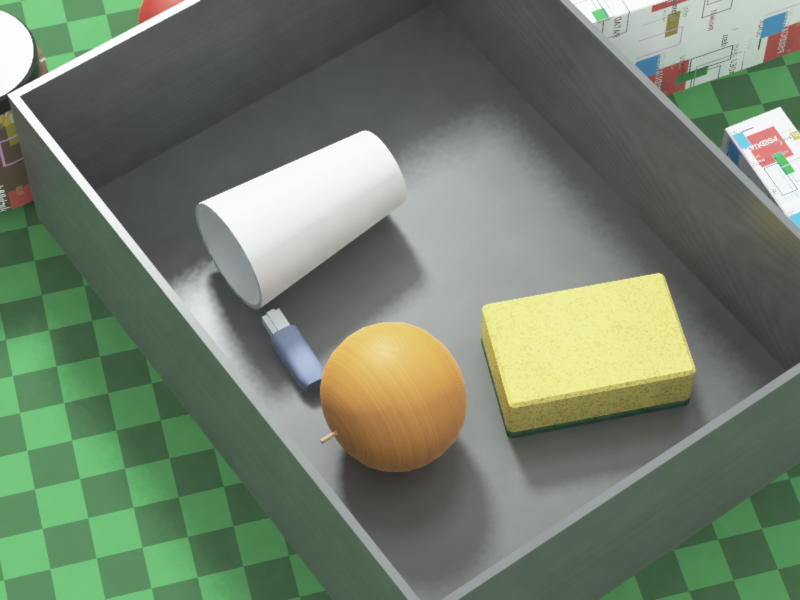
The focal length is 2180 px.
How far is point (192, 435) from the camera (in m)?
1.25
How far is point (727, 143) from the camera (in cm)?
125.9
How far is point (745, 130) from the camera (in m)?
1.25
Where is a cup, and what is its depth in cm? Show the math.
Position in the image: (299, 215)
Edges: (215, 263), (399, 170)
Apparent size = sqrt((399 - 215)**2 + (263 - 170)**2) = 206 px
Physical size ~ 12.4 cm
Distance = focal length * physical size / apparent size = 2180 * 12.4 / 206 = 131.2 cm
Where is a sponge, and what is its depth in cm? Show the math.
Position in the image: (586, 355)
Edges: (490, 373), (684, 336)
Apparent size = sqrt((684 - 490)**2 + (373 - 336)**2) = 197 px
Physical size ~ 11.2 cm
Distance = focal length * physical size / apparent size = 2180 * 11.2 / 197 = 123.9 cm
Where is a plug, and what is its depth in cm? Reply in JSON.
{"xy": [293, 351], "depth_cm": 126.0}
